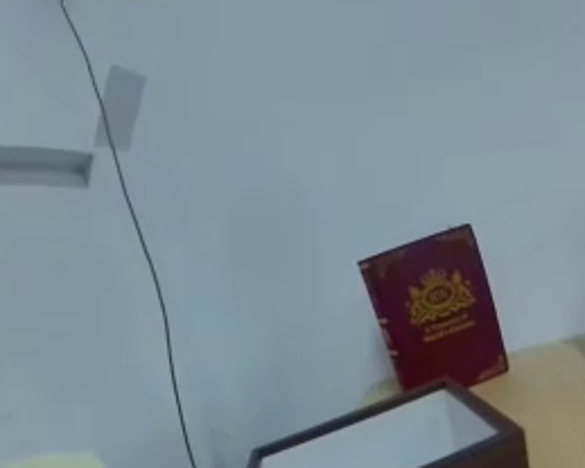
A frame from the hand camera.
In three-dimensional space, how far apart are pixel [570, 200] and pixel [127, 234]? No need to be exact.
0.92 metres.

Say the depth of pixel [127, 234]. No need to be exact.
0.85 metres.

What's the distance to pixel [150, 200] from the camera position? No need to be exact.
0.84 metres.

